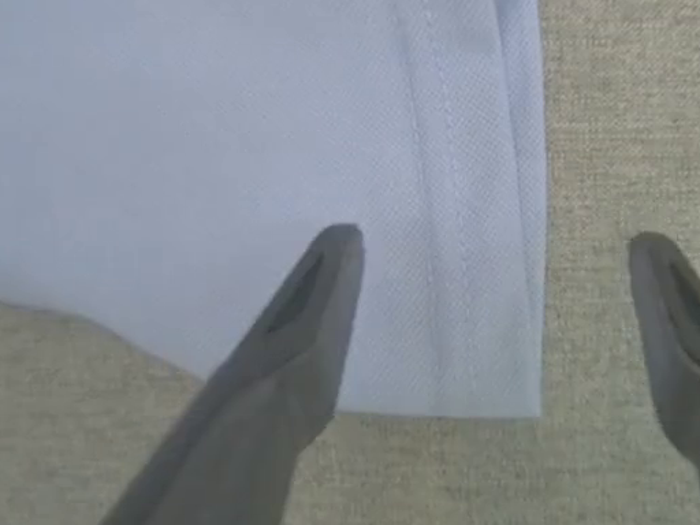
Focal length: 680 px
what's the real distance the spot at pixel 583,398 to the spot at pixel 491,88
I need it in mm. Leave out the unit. 68
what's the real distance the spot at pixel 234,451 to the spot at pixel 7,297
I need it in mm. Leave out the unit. 107
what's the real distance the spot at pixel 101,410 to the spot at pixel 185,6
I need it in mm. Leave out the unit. 90
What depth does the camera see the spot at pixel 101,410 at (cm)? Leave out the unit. 16.4
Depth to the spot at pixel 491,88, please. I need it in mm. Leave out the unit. 129
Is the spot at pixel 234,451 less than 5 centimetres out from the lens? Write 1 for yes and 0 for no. 0
